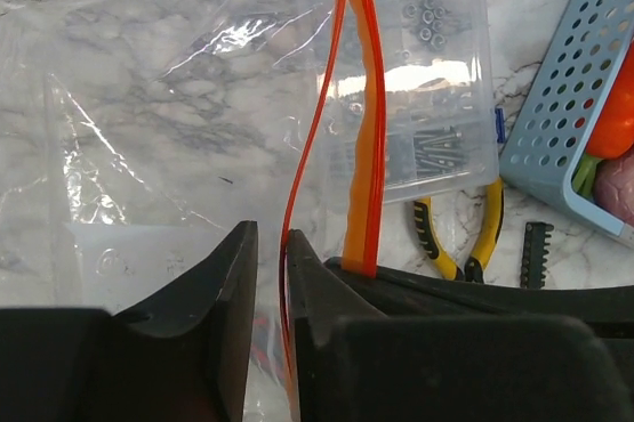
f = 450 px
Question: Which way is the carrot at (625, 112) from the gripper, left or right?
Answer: right

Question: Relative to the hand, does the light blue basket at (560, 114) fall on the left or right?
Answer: right

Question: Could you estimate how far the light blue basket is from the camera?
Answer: 32.8 cm

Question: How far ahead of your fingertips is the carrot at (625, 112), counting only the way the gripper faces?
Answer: 15.3 cm

